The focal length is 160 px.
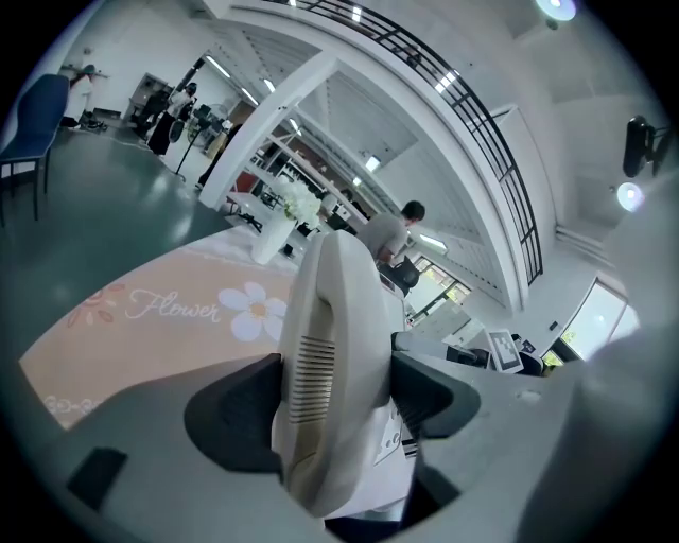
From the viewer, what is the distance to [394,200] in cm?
165.1

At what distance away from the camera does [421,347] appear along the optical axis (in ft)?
0.46

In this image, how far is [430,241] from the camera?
3704 millimetres

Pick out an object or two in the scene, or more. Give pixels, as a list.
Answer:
- handset [333,339]

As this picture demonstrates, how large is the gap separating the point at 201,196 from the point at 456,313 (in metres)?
4.74

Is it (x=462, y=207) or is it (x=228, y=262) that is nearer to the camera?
(x=228, y=262)

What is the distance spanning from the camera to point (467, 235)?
2.42 metres

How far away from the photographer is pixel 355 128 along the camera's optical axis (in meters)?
2.57

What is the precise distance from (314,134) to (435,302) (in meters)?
4.79

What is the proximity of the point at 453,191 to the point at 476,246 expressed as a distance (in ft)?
4.10

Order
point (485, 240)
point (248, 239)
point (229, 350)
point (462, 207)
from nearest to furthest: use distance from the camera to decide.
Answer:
point (229, 350) < point (248, 239) < point (485, 240) < point (462, 207)

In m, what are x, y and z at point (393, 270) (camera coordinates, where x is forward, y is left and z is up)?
(1.071, -0.381, 0.004)

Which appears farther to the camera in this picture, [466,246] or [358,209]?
[466,246]

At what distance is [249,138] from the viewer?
4.208 feet

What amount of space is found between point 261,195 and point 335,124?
2.43 metres

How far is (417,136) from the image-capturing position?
139.7 centimetres

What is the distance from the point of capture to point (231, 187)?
163.1cm

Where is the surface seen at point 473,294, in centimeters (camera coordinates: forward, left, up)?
(316.1, -326.4, -54.8)
